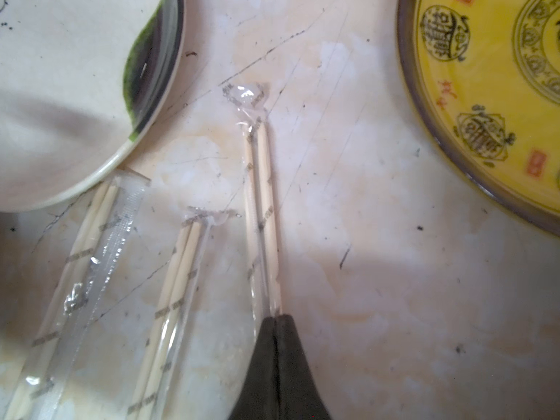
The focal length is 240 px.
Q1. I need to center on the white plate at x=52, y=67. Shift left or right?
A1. Left.

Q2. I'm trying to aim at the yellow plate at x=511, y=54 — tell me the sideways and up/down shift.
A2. Right 9.9 cm, up 9.3 cm.

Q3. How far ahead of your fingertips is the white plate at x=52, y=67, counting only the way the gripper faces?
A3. About 8.6 cm.

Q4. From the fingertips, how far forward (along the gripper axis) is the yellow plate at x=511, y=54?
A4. About 5.6 cm.

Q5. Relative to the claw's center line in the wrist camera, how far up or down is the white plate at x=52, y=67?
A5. Up 8.9 cm.

